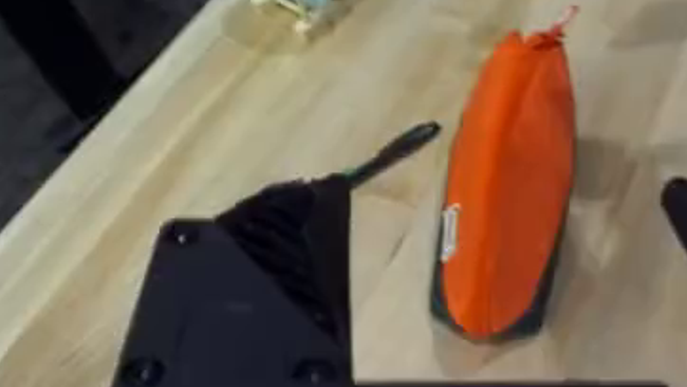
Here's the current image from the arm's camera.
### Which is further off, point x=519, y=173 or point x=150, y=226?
Point x=150, y=226.

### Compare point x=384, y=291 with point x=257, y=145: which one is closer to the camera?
Point x=384, y=291.

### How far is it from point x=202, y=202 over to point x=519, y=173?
0.267 metres.

